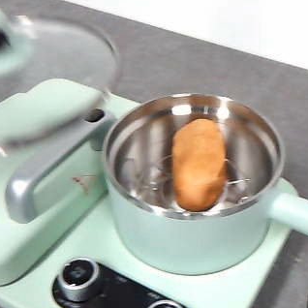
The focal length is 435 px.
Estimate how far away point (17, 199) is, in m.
0.367
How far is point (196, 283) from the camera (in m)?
0.388
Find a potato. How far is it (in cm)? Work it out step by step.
Position in the image: (199, 163)
Opposite edges: (171, 166), (225, 163)
Size in the image = sqrt((225 - 171)**2 + (166 - 163)**2) = 54 px
Real size ~ 4.8 cm
Depth = focal length * real size / size in the image = 435 * 4.8 / 54 = 38.7 cm
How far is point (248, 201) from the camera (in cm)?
33.8
